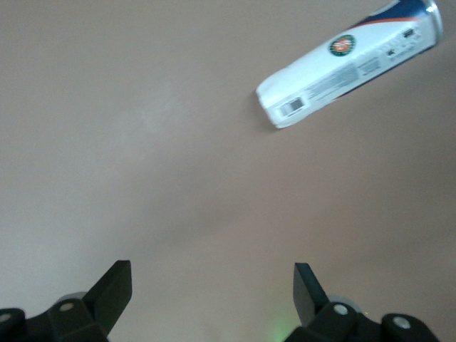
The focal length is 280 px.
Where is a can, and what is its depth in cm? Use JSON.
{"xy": [406, 28], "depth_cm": 30.7}
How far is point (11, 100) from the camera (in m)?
0.511
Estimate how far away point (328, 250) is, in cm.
50.6
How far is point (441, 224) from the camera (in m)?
0.452
